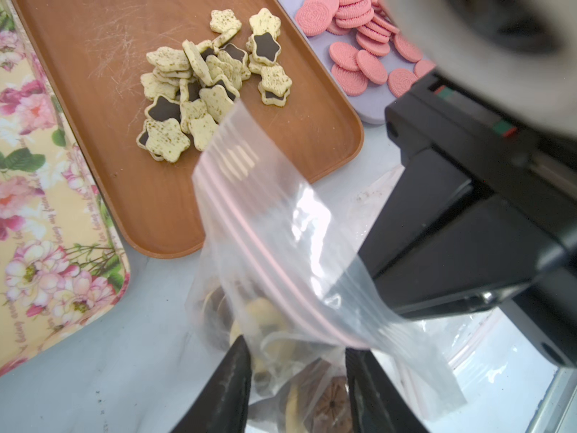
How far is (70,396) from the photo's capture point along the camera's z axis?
0.16 m

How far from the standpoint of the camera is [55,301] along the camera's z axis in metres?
0.17

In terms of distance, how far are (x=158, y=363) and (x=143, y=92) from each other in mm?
203

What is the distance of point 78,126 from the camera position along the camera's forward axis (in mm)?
198

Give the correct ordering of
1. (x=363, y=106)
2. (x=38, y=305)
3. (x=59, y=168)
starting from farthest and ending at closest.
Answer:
(x=363, y=106) → (x=59, y=168) → (x=38, y=305)

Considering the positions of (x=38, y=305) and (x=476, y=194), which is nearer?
(x=476, y=194)

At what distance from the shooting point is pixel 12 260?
0.550ft

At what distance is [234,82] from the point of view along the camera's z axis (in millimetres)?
217

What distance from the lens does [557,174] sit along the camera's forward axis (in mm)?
61

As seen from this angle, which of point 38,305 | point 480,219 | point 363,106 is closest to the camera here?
point 480,219

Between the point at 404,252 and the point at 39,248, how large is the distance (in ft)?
0.74

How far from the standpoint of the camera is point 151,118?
7.79 inches

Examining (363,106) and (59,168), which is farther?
(363,106)

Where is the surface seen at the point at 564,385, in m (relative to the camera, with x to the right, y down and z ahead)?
(0.247, 0.141, 0.207)

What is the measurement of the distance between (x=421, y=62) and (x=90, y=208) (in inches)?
14.35

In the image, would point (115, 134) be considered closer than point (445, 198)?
No

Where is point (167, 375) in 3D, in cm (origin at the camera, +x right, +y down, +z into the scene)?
(-7.8, 9.7, 16.6)

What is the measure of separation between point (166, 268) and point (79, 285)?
52 millimetres

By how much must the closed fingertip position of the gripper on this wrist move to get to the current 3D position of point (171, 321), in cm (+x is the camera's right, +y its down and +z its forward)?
(-8.6, 1.9, 7.8)

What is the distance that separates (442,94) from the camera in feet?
0.28

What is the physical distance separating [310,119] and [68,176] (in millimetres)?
201

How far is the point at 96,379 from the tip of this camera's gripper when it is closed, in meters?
0.15

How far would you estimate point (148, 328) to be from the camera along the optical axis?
0.562 feet

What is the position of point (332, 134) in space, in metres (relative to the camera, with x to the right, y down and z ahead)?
(0.044, -0.076, 0.237)

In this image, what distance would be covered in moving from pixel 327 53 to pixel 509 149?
0.823 ft

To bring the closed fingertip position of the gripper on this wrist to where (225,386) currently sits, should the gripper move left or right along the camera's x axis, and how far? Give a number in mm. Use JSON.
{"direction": "left", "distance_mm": 23}

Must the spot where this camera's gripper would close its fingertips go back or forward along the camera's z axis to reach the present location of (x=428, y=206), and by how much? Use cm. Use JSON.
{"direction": "back", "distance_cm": 2.2}
